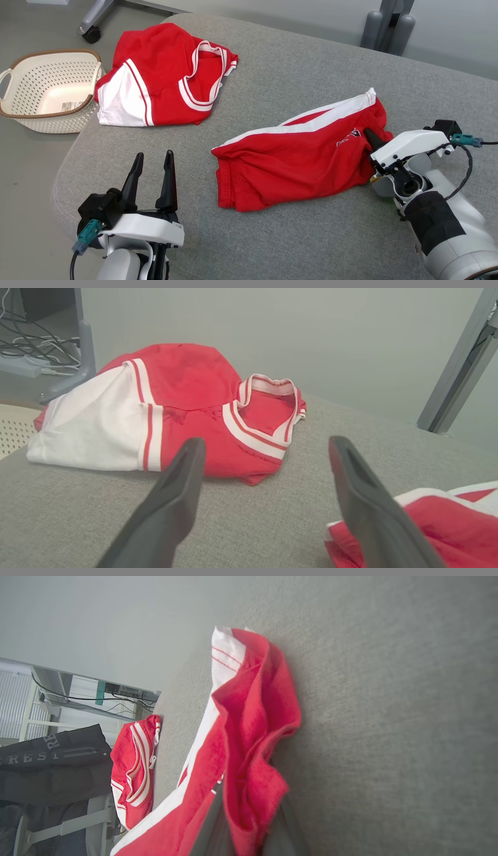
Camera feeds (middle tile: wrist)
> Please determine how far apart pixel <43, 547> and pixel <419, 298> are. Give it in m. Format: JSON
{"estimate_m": 0.664}
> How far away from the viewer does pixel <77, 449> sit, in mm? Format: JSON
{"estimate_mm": 261}
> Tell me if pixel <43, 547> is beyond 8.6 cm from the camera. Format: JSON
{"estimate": true}
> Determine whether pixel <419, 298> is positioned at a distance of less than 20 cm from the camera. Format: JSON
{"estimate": false}
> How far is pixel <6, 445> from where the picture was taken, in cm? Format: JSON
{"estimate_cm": 73.5}
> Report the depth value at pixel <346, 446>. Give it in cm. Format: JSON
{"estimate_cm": 9.3}
